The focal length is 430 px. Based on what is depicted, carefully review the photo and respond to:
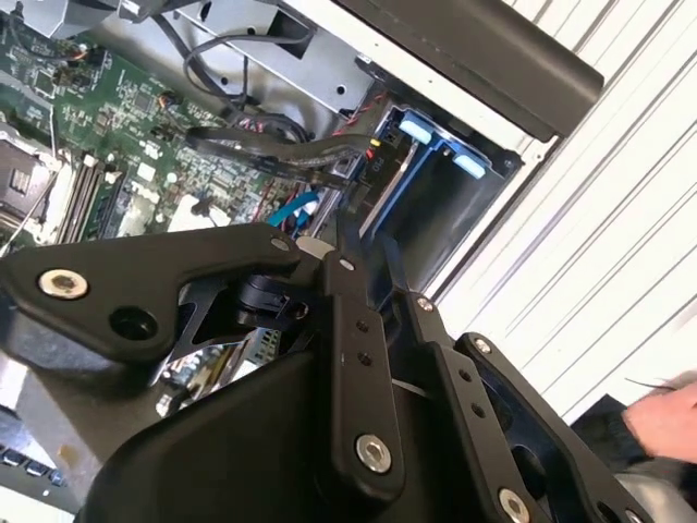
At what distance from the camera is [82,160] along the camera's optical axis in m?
0.354

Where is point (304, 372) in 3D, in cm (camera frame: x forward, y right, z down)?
(8.4, -0.8, 2.2)

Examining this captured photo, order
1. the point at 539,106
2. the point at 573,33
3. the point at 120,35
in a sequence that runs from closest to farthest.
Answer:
1. the point at 539,106
2. the point at 573,33
3. the point at 120,35

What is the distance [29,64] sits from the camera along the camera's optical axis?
34.3 cm

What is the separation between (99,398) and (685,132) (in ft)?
1.404

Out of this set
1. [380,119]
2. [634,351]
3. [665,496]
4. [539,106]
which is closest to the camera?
[539,106]

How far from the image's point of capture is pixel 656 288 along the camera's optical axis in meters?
0.396

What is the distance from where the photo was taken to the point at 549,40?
0.184m

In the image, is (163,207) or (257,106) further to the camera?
(163,207)

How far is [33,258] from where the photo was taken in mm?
69

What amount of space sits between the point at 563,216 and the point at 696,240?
119 mm

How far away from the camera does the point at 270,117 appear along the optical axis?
336 millimetres

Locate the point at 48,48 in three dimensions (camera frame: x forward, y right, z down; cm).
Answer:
(33.6, -23.6, -16.7)

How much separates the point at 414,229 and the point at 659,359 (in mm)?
453

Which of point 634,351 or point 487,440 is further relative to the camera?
point 634,351

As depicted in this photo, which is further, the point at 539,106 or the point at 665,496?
the point at 665,496

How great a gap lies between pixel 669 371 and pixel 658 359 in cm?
3.2

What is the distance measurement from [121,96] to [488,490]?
38.6 centimetres

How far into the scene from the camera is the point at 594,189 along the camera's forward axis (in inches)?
14.32

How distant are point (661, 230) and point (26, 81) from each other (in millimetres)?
551

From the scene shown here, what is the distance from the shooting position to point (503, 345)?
17.11 inches

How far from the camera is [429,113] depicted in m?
0.208

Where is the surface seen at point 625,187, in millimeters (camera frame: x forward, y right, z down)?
(361, 235, -61)
